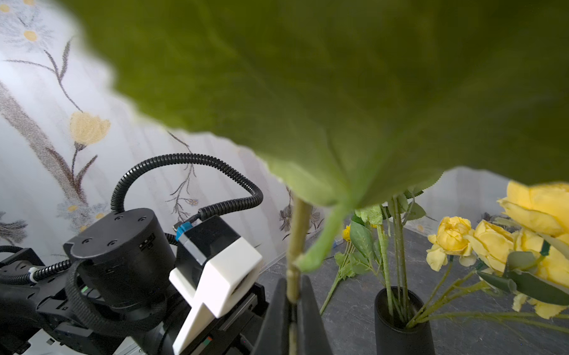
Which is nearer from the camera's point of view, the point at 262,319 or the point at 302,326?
the point at 302,326

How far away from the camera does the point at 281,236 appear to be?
0.850 metres

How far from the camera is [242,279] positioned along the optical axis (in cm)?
12.7

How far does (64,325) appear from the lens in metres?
0.225

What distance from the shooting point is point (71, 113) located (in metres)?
0.510

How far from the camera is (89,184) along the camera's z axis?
552mm

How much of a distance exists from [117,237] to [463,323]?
660 millimetres

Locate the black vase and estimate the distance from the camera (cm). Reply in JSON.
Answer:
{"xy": [398, 332], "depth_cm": 29.7}

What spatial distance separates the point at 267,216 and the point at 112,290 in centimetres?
64.0

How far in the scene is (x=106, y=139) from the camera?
21.61 inches

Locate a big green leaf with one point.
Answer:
[344, 85]

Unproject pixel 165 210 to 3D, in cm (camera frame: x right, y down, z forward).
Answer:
(-34.9, 9.0, 64.3)

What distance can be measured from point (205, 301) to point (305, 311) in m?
0.084

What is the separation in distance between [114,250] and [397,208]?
335 millimetres

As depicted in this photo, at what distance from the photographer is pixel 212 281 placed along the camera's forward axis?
125 mm

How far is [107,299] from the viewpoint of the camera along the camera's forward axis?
17.9 centimetres

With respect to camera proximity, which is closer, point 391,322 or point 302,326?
point 302,326

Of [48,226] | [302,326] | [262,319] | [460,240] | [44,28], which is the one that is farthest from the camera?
[48,226]

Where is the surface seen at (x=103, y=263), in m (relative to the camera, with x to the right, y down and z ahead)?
(-0.133, 0.058, 0.162)
